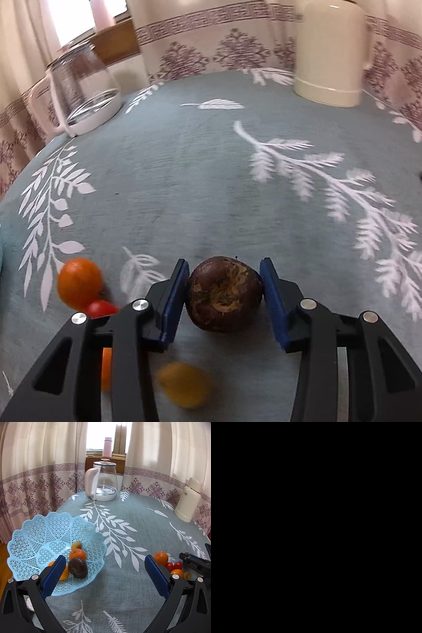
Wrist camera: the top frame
Query: Camera-wise, pixel [102, 293] or the blurred yellow fruit at pixel [185, 383], which is closer?
Result: the blurred yellow fruit at pixel [185, 383]
Query: What is the Euclidean distance between the blurred yellow fruit at pixel [185, 383] and pixel [102, 293]?
Result: 9.7 cm
Query: Can you tell how far the red tomato at pixel [99, 308] is from the camera?
Result: 11.3 cm
Query: From the camera, how far is pixel [78, 294]?
Result: 11.8 cm
Query: Range to pixel [324, 188]?
Result: 16.3 cm
Query: Estimate the real-world distance between pixel [197, 382] and the red tomato at pixel [99, 308].
Result: 7.4 cm
Query: What's the distance to pixel [121, 136] from the camera position?
Result: 29.9 cm
Query: How far is pixel [121, 136] to pixel [348, 338]?
Result: 34.8 cm
